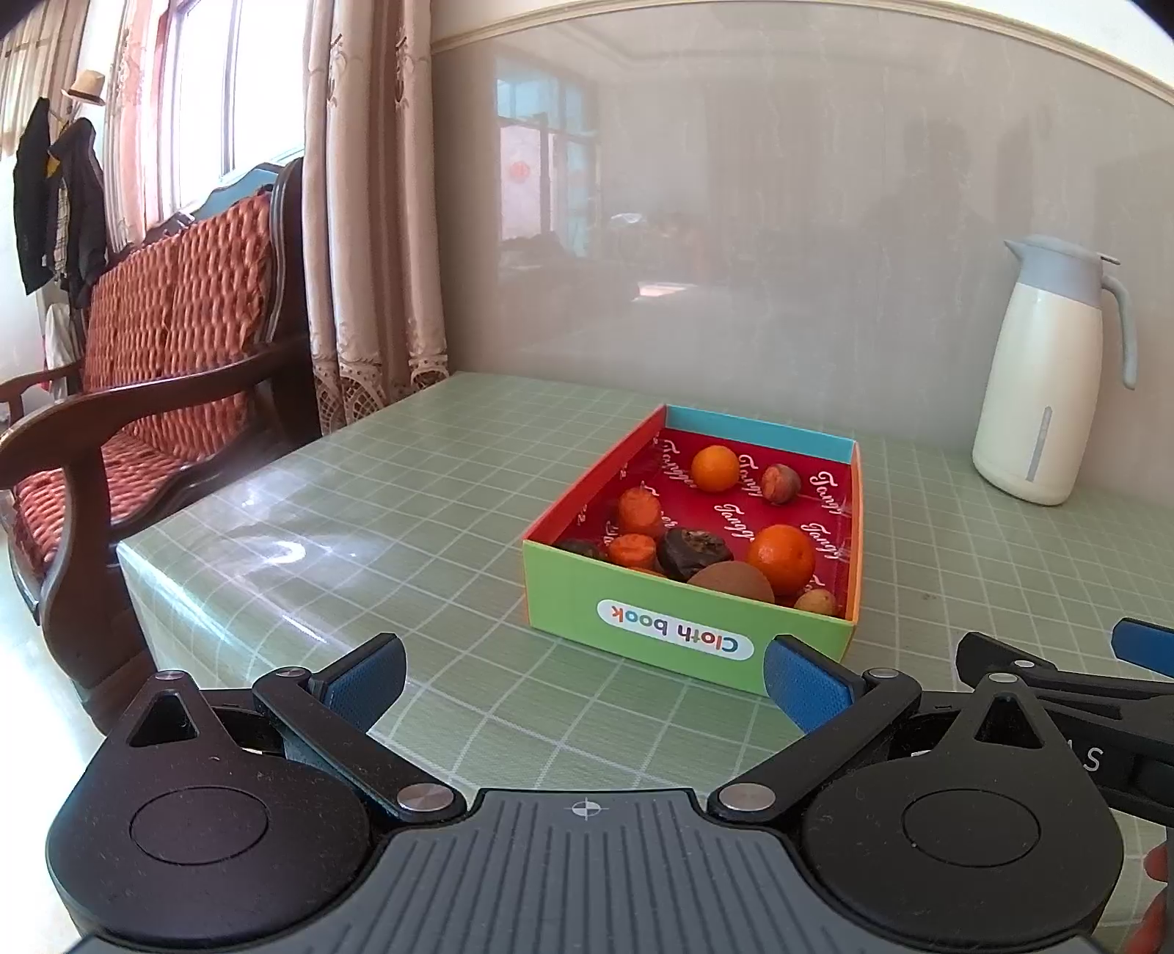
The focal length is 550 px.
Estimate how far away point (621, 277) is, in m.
0.660
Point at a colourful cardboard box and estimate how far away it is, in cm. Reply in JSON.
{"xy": [683, 624], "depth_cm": 24.9}
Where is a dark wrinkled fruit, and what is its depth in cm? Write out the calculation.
Pixel: (694, 550)
Endpoints: (659, 564), (717, 535)
Size in the image = √((717 − 659)² + (564 − 535)²) = 65 px
Actual size ≈ 3.9 cm
Depth = focal length × actual size / size in the image = 550 × 3.9 / 65 = 33.0 cm
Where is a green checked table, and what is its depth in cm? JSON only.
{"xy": [367, 500], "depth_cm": 42.6}
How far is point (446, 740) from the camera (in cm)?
22.6
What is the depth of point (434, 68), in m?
0.620
